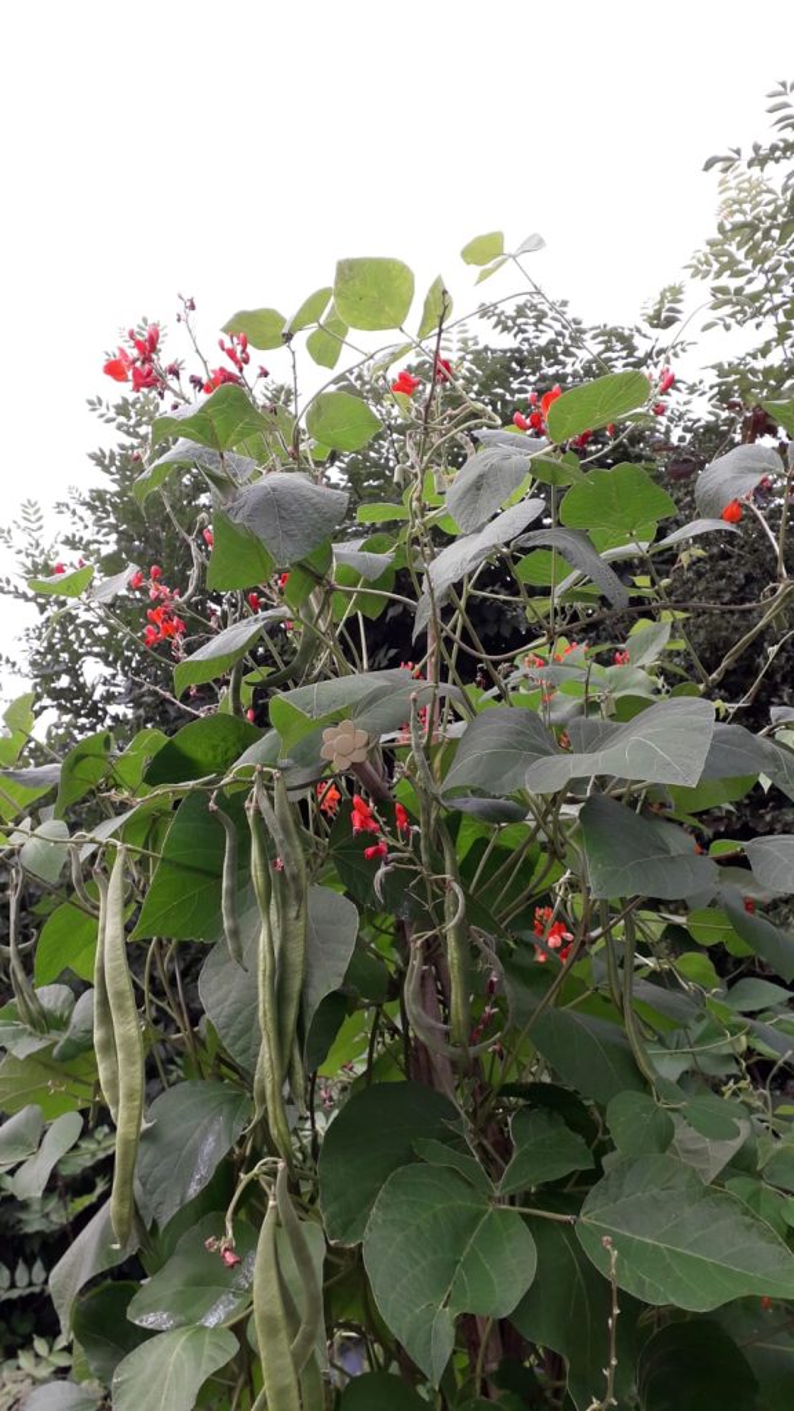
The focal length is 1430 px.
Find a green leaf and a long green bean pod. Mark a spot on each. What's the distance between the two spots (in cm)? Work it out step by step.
Green leaf: pixel (443, 1258), depth: about 77.6 cm
Long green bean pod: pixel (123, 1053), depth: about 81.8 cm
Offset across the image: about 20.8 cm
Depth offset = 81.8 - 77.6 = 4.2 cm
Total distance = sqrt(offset across the image^2 + depth offset^2) = sqrt(20.8^2 + 4.2^2) = 21.2 cm
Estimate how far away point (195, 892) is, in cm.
92.3
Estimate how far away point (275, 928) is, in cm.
81.7
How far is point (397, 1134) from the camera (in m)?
0.860
